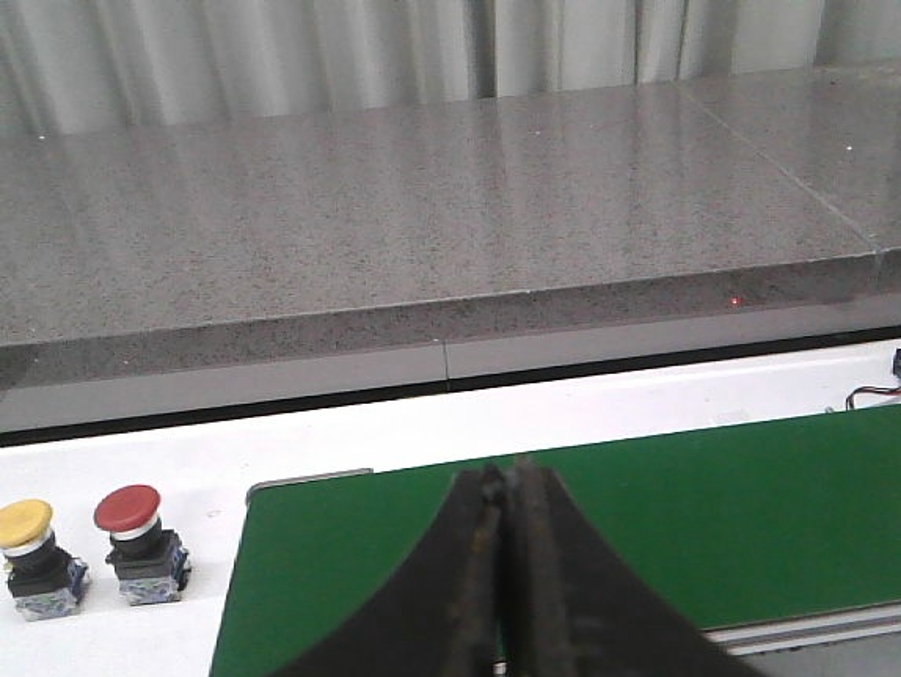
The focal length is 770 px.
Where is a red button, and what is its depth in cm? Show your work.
Location: (127, 509)
Edges: (96, 508), (156, 508)
Apparent span = 156 - 96 = 60 px
True span ≈ 3.7 cm
Depth = focal length · true span / apparent span = 770 · 3.7 / 60 = 47.5 cm
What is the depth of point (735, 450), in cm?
48.6
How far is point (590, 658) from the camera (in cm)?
6.6
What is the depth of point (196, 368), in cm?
64.1
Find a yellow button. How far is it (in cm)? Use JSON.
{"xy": [25, 519], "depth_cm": 46.9}
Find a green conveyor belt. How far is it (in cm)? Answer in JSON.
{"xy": [832, 511], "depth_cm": 43.6}
